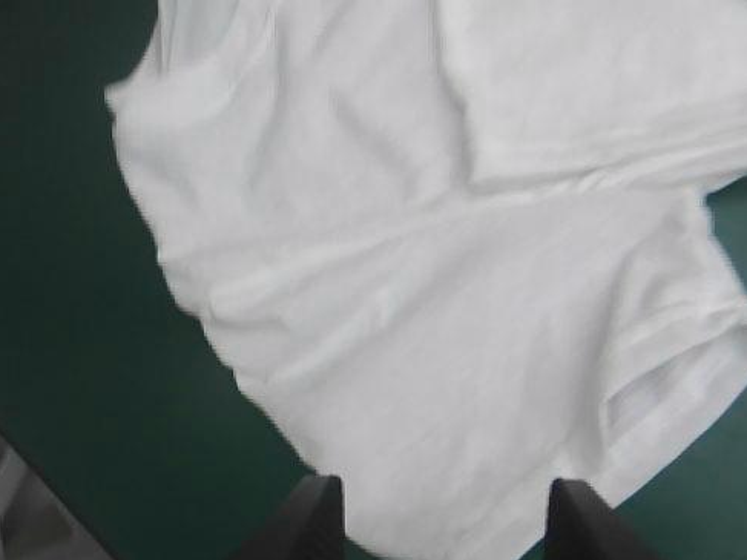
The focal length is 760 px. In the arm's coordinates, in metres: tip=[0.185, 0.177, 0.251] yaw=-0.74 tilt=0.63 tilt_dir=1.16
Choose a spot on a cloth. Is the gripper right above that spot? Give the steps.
Cloth: pixel (456, 341)
Going straight down, the gripper lands at: (539, 520)
Gap right in the image ≈ -0.032 m
Gap up in the image ≈ 0.069 m
Image right, in the arm's axes = (cos(yaw), sin(yaw)) = (cos(-0.74), sin(-0.74)) = (0.738, -0.674)
Image up, in the arm's axes = (-sin(yaw), cos(yaw)) = (0.674, 0.738)
Move = gap right × image right + gap up × image up = -0.032 × (0.738, -0.674) + 0.069 × (0.674, 0.738) = (0.023, 0.072) m
Target = tip + move = (0.185, 0.177) + (0.023, 0.072) = (0.208, 0.249) m
Distance to move = √(0.023² + 0.072²) = 0.076 m
Lined up (within 0.02 m)? 0.076 ≥ 0.02, so no
